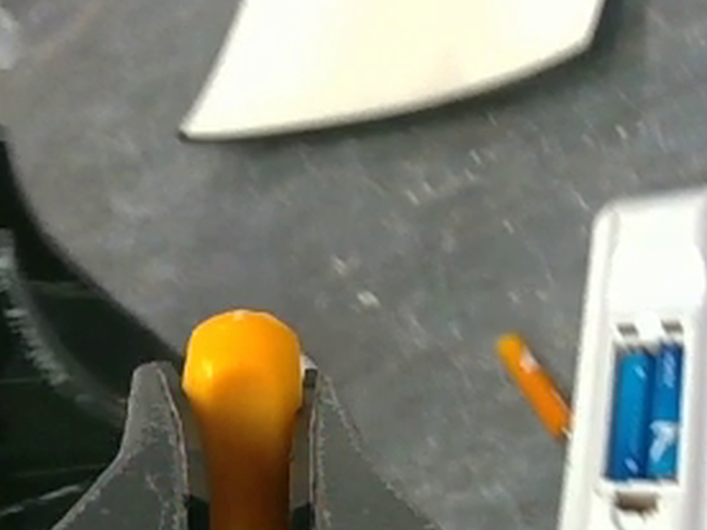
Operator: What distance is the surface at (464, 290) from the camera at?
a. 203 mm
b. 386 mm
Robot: b
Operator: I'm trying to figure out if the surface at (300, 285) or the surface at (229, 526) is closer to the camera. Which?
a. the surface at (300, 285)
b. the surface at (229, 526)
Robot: b
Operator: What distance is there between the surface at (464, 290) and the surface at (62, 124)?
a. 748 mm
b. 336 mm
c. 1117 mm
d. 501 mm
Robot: b
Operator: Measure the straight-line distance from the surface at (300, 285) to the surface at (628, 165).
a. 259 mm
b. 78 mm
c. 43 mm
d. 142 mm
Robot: d
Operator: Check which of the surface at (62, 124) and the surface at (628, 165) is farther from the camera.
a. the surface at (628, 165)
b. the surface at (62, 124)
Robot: b
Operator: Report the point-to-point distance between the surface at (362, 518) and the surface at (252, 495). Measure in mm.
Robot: 32 mm
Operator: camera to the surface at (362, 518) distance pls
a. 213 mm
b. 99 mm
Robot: b
